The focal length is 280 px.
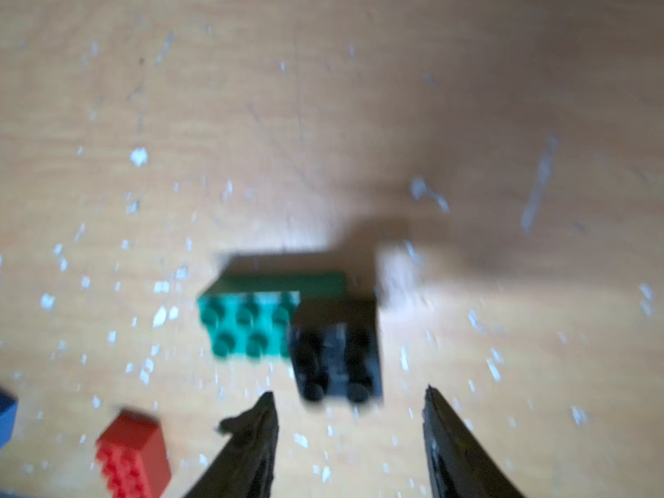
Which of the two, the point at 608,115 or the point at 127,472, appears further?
the point at 127,472

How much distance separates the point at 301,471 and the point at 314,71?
21.9 centimetres

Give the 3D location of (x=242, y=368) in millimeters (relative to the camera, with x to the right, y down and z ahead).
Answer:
(-50, 63, 161)

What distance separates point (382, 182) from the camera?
0.11 m

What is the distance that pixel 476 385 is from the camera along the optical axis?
0.442ft

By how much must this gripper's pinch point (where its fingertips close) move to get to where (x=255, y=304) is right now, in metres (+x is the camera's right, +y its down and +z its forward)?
(-0.036, -0.029, 0.021)

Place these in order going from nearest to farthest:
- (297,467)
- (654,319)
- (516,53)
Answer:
(516,53), (654,319), (297,467)

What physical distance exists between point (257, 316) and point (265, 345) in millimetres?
13

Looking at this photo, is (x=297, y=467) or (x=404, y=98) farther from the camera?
(x=297, y=467)

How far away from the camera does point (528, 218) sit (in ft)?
0.33

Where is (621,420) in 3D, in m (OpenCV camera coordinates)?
(0.139, 0.077, 0.128)

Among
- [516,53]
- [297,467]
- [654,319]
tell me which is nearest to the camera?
[516,53]

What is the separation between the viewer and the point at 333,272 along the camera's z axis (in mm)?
125

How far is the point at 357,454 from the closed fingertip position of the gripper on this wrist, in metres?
0.10

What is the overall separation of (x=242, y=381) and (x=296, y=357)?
89mm

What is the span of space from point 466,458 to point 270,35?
0.408 ft

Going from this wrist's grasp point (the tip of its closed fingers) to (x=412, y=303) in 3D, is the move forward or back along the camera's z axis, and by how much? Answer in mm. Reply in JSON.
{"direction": "forward", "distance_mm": 29}

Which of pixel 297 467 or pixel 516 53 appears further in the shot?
pixel 297 467

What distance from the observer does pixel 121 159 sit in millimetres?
124

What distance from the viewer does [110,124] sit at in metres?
0.12

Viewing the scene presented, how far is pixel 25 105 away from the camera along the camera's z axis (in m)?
0.12

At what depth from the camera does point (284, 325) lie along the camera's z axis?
0.11 meters

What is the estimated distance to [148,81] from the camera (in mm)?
108

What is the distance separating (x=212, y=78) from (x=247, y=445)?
112mm

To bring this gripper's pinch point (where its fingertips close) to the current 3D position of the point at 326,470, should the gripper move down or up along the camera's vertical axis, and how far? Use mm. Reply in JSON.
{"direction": "down", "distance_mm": 86}

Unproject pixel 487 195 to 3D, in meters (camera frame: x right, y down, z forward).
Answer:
(0.057, -0.018, 0.101)
